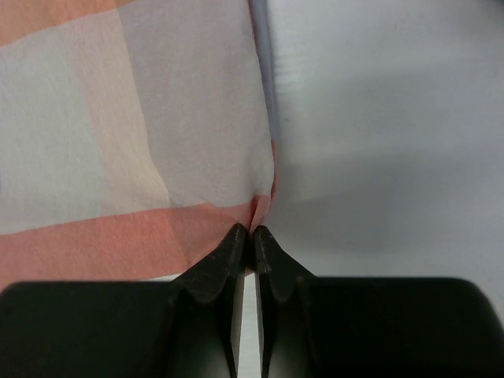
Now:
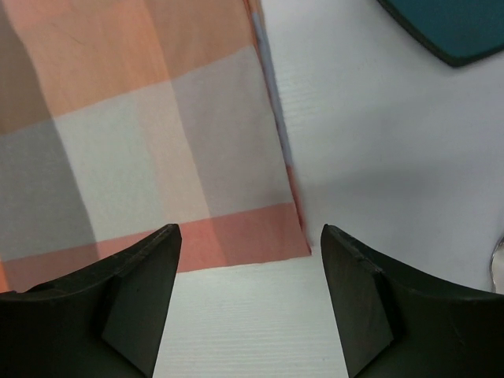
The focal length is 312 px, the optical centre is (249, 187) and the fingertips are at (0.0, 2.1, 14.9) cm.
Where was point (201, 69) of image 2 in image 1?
out of view
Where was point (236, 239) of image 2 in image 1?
[200, 238]
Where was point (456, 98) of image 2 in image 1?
out of view
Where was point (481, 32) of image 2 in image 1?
out of view
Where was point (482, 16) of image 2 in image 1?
out of view
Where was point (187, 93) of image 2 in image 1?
[139, 28]
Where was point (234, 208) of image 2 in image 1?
[198, 197]
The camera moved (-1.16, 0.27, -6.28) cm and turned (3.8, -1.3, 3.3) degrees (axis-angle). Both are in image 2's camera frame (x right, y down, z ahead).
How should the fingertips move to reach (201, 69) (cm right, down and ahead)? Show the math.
In image 1: out of view, so can't triangulate
Depth ≈ 22.1 cm
Right of the camera = (x - centre x) * depth / focal length = (201 - 249) * 22.1 / 312 = -3.4 cm
Down from the camera = (y - centre y) * depth / focal length = (69 - 187) * 22.1 / 312 = -8.4 cm
Offset = (right, down, depth) - fingertips = (-3.4, -8.4, 22.1) - (0.0, 2.1, 14.9) = (-3.4, -10.5, 7.2) cm
If I closed now, would that point be between the fingertips? no
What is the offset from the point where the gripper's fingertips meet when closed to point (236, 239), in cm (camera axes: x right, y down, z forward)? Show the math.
In image 1: (200, 238)
Lens distortion: small
Corrected for the turn = (200, 238) rotated by (-3.8, 1.3, -3.3) degrees = (210, 262)
Disparity in x = 210 - 236 = -26 px
Pixels from centre = 210 - 249 = -39 px
Depth = (focal length * move right - pixels from centre * move ahead) / disparity = (312 * (-1.16) - (-39) * (-6.28)) / (-26) = (-361.92 - 244.92) / (-26) = -606.84 / (-26) = 23.3 cm
Right of the camera = (x - centre x) * depth / focal length = (236 - 249) * 23.3 / 312 = -1.0 cm
Down from the camera = (y - centre y) * depth / focal length = (239 - 187) * 23.3 / 312 = 3.9 cm
Offset = (right, down, depth) - fingertips = (-1.0, 3.9, 23.3) - (0.0, 2.1, 14.9) = (-1.0, 1.8, 8.4) cm
If I closed now, would that point be between the fingertips? no
